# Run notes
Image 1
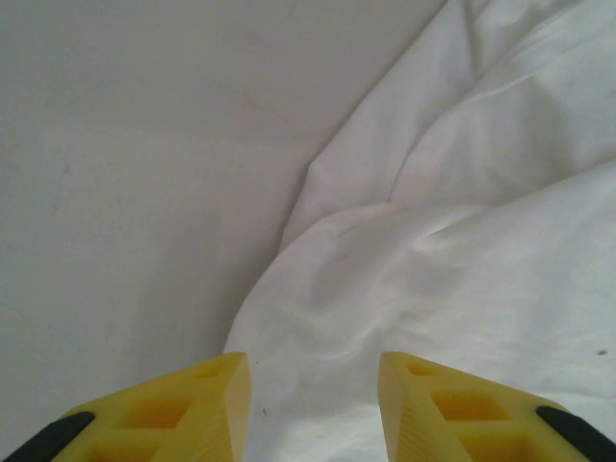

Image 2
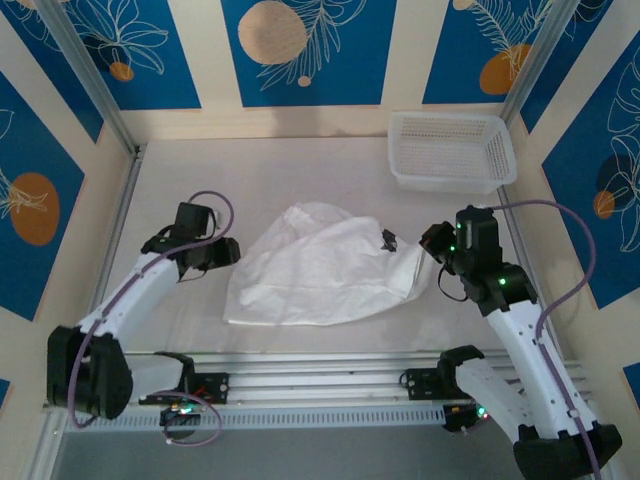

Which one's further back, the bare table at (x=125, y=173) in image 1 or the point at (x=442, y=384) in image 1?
the bare table at (x=125, y=173) in image 1
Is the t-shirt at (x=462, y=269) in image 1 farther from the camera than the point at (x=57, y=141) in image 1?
yep
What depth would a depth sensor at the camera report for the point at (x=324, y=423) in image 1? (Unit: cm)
19.8 cm
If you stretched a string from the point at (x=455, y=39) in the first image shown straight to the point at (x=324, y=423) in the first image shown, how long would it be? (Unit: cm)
23.2 cm
